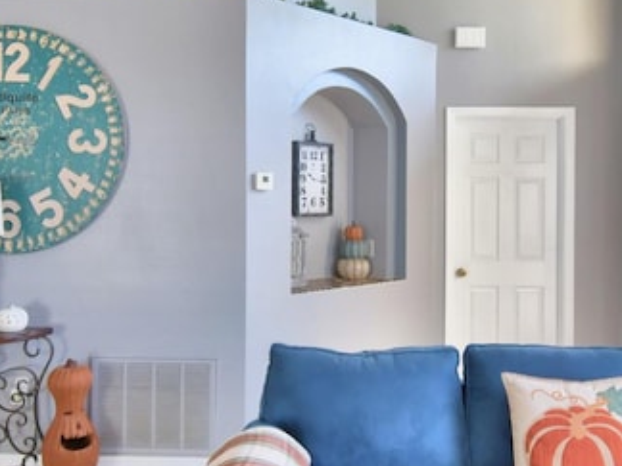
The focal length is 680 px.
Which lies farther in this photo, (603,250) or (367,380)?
(603,250)

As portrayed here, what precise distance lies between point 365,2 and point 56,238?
8.06 ft

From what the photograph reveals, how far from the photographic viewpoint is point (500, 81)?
4528 millimetres

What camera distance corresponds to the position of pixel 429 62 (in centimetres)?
446

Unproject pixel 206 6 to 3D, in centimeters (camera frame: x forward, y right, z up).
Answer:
(344, -54, 116)

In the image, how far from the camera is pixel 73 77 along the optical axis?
11.1ft

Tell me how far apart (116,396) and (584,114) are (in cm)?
341

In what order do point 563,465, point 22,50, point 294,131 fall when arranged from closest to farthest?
1. point 563,465
2. point 22,50
3. point 294,131

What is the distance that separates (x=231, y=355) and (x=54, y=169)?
1.30 m

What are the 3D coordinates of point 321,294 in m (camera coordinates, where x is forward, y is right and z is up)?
(3.89, 0.06, -0.34)

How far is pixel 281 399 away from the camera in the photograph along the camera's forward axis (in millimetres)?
2308

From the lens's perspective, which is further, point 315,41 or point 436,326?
point 436,326

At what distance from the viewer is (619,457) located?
2.10m

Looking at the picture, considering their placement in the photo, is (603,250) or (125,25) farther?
(603,250)

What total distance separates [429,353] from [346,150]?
2387mm

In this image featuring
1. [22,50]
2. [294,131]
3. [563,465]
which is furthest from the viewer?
[294,131]

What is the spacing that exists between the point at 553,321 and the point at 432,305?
0.85m

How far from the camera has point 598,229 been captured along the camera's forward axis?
4589 mm

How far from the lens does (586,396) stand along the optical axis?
2192 mm

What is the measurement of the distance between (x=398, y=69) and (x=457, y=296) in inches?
60.7

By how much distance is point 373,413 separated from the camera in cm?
227

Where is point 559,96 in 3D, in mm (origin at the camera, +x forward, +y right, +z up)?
(4552, 1644, 907)

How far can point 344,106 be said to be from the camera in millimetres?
4413
